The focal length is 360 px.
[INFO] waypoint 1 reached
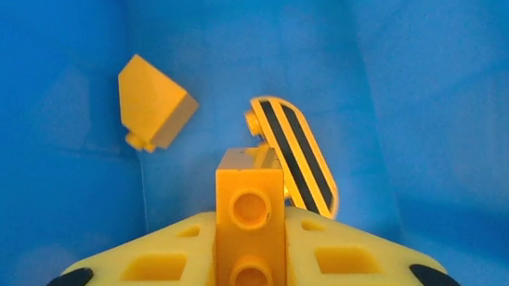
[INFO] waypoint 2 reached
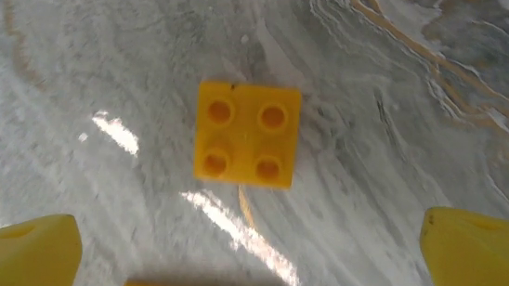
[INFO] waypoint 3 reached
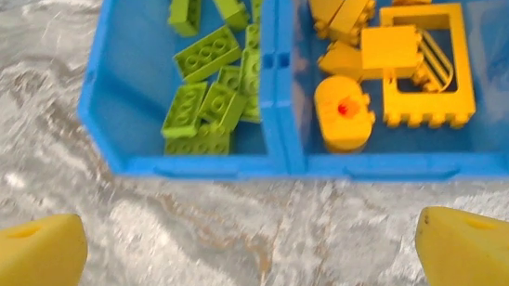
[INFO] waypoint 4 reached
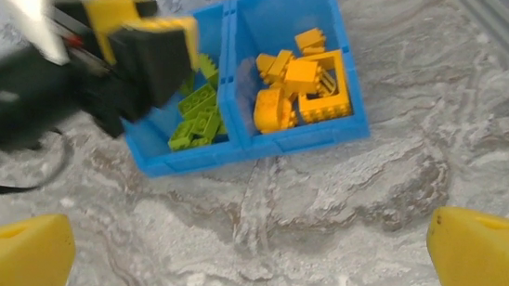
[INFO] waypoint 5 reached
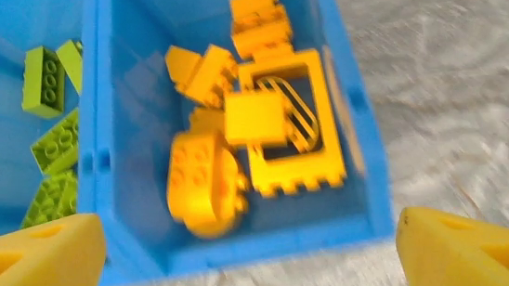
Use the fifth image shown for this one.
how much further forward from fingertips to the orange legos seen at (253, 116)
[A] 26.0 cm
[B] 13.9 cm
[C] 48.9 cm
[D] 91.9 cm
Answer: [B] 13.9 cm
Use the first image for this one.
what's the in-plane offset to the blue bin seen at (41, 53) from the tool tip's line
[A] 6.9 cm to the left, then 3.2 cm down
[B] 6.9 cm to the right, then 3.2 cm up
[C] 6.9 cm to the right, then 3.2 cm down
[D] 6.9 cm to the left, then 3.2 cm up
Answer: [D] 6.9 cm to the left, then 3.2 cm up
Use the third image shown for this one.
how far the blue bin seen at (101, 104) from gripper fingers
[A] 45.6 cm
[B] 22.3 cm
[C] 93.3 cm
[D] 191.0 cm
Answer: [B] 22.3 cm
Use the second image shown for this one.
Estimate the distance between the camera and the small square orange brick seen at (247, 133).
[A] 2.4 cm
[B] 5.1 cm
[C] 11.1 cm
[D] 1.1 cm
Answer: [C] 11.1 cm
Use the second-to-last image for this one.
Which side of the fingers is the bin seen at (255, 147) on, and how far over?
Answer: 1.1 cm to the right.
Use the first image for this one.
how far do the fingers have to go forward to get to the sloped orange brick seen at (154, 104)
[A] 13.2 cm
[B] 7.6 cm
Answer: [B] 7.6 cm
